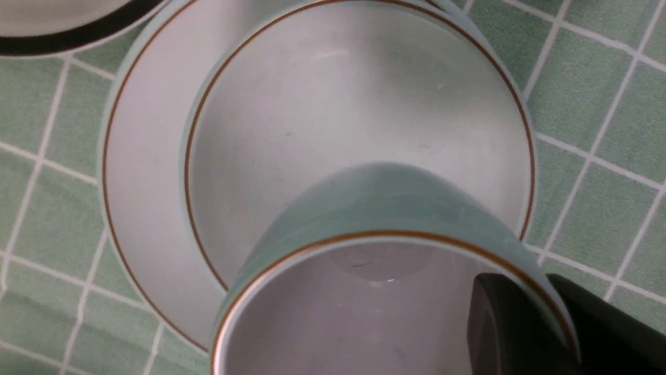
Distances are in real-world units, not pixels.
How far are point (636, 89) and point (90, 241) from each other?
0.830ft

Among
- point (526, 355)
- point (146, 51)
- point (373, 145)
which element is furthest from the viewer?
point (373, 145)

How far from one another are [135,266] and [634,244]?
22.3 centimetres

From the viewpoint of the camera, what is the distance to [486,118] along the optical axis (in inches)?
7.59

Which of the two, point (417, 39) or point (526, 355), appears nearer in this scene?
point (526, 355)

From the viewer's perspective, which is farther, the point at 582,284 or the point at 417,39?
the point at 582,284

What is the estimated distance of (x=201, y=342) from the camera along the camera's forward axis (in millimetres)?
206

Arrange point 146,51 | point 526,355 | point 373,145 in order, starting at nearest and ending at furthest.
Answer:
point 526,355
point 146,51
point 373,145

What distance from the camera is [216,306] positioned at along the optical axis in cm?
21.0

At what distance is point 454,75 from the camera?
19.1 centimetres

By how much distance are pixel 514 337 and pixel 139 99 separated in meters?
0.163

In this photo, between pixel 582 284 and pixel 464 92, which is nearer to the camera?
pixel 464 92

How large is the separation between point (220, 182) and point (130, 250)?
1.86 inches

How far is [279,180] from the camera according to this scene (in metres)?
0.207

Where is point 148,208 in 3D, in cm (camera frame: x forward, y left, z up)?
(20.0, 7.9, -0.6)

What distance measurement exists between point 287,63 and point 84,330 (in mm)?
158

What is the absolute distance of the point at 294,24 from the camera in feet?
0.625

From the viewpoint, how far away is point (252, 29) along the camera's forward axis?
19.0 cm

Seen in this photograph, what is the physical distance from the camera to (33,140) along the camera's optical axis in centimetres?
21.1

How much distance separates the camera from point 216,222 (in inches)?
8.19

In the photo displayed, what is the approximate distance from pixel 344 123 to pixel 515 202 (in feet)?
0.258

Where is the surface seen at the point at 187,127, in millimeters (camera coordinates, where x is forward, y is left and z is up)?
(199, 62, 28)

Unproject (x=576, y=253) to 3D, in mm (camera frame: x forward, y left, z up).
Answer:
(217, -111, -28)
